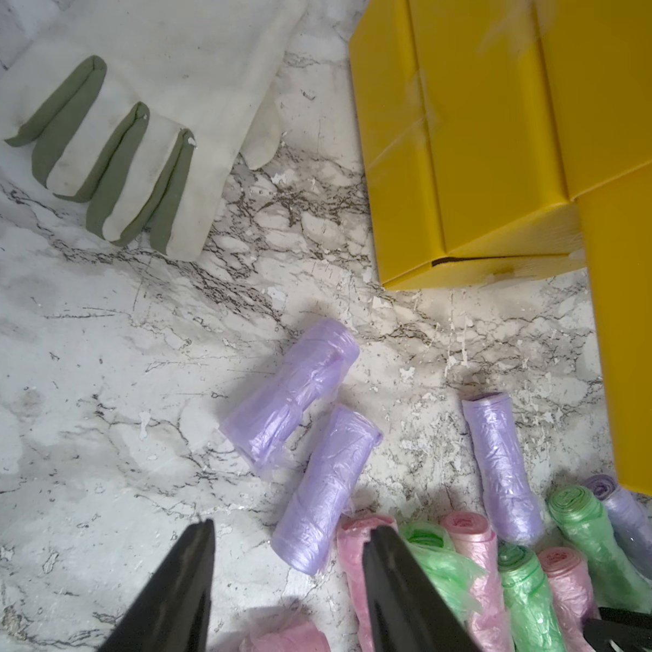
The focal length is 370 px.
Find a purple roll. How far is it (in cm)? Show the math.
Pixel: (304, 531)
Edges: (302, 479), (348, 501)
Apparent size = sqrt((348 - 302)**2 + (501 - 479)**2) = 51 px
True size ~ 3.2 cm
Distance = focal length * true size / apparent size = 370 * 3.2 / 51 = 23.2 cm
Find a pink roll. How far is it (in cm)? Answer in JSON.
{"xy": [474, 539], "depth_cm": 26.2}
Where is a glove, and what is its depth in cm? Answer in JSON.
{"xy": [134, 91], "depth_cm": 24.5}
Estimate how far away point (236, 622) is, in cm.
23.4
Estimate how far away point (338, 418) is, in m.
0.25
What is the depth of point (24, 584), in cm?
20.2
